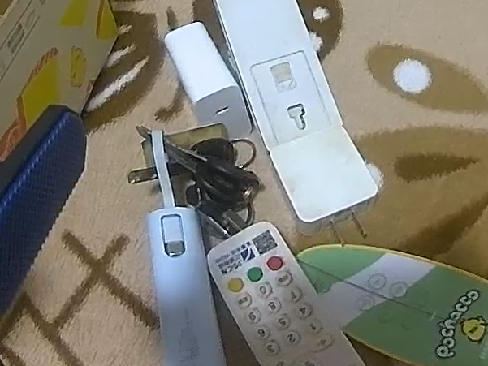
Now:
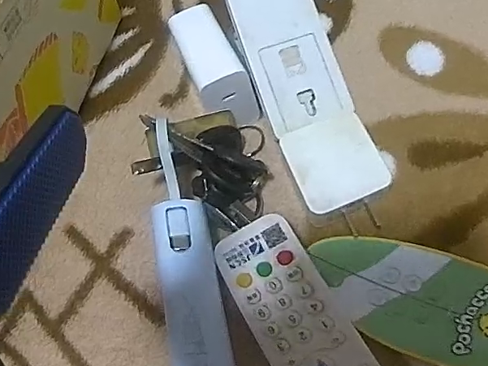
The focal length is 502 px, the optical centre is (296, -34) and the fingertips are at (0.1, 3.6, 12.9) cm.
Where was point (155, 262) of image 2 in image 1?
[150, 268]
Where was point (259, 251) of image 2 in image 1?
[250, 257]
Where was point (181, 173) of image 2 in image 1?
[176, 182]
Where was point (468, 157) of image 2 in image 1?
[453, 170]
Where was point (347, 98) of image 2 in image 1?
[335, 113]
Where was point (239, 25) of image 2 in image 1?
[232, 42]
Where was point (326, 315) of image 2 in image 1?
[314, 318]
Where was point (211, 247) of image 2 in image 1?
[204, 254]
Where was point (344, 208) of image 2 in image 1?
[332, 216]
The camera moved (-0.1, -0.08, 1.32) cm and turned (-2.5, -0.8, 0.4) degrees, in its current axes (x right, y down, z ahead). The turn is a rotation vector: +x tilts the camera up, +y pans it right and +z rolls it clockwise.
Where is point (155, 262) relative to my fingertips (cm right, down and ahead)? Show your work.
Same point in image 1: (150, 268)
Lens distortion: too large to triangulate
Depth ≈ 21.3 cm
Right of the camera ≈ -7.1 cm
Down from the camera ≈ 14.9 cm
Offset = (right, down, depth) - fingertips = (-7.1, 14.9, 21.3) - (0.1, 3.6, 12.9) = (-7.2, 11.3, 8.4) cm
Is that point where the fingertips would close? no
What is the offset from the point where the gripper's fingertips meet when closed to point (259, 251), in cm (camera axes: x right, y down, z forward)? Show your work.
Same point in image 1: (250, 257)
Lens distortion: too large to triangulate
Depth ≈ 20.5 cm
Right of the camera ≈ -1.7 cm
Down from the camera ≈ 13.2 cm
Offset = (right, down, depth) - fingertips = (-1.7, 13.2, 20.5) - (0.1, 3.6, 12.9) = (-1.8, 9.6, 7.6) cm
Is that point where the fingertips would close? no
